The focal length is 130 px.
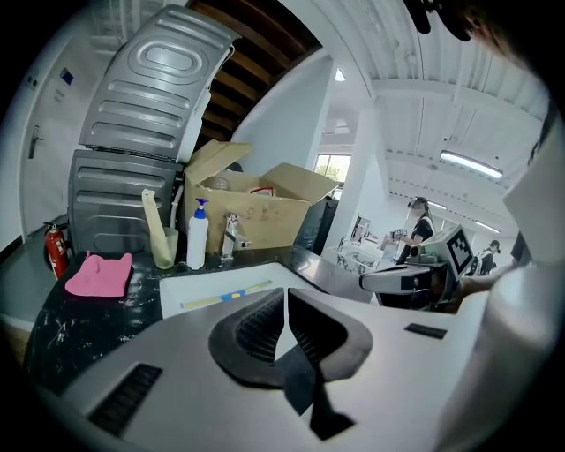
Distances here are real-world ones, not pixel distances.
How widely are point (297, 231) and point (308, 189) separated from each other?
27.1cm

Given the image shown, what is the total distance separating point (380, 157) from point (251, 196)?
3.20 metres

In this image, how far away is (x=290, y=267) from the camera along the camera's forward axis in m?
0.53

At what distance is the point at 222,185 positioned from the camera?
0.64m

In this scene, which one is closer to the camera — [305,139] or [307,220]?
[305,139]

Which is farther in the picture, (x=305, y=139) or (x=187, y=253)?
(x=305, y=139)

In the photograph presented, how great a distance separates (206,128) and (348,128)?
115.98 inches

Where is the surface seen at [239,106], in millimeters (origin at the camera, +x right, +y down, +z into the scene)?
(-557, -1547, 1353)

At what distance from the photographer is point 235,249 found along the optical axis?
0.53 meters

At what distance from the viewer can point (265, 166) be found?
1.26 m

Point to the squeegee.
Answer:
(230, 296)

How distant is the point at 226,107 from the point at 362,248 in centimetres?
260.9

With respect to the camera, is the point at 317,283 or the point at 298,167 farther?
the point at 298,167

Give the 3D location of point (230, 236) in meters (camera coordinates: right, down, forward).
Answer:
(-0.163, 0.036, 0.406)

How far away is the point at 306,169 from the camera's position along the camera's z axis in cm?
96.9

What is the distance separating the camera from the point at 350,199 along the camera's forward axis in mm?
1481

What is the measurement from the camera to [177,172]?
0.48m

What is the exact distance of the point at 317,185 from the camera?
788 mm
